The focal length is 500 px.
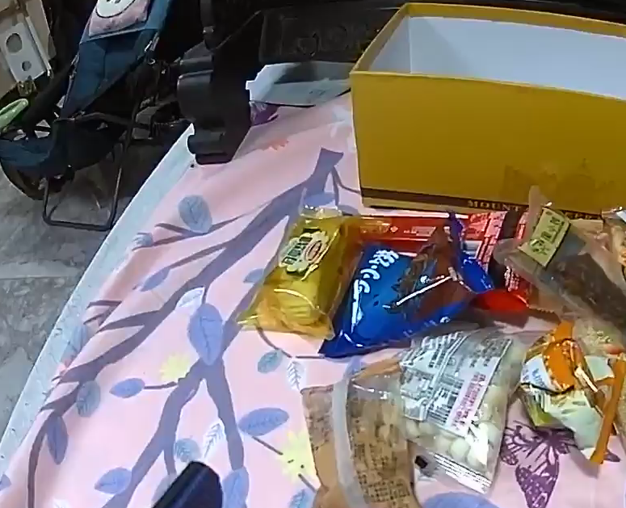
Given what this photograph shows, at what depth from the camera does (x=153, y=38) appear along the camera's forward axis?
176.4 centimetres

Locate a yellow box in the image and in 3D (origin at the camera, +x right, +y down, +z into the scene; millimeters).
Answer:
[551,132], at (158, -89, 305)

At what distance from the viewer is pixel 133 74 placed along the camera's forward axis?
1.718 metres

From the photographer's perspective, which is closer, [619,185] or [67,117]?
[619,185]

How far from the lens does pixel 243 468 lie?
261mm

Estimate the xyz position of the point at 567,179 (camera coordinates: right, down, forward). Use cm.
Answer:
(18.1, -5.9, 32.4)

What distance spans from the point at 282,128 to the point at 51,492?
0.418 metres

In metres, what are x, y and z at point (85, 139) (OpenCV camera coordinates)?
(-0.791, -0.404, 1.545)

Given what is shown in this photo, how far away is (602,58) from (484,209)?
0.255 meters

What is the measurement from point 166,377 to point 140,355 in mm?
33

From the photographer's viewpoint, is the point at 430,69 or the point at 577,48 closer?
the point at 577,48

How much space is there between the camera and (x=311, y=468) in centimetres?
25.3

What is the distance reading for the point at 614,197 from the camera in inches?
12.53

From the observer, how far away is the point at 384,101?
339 mm

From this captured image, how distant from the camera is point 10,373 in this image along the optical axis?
1357 millimetres

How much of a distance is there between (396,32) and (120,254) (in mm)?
334

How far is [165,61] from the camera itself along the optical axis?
1923mm

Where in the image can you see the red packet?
(488, 245)

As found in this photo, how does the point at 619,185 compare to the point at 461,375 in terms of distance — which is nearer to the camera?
the point at 461,375

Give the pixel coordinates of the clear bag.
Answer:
(464, 398)
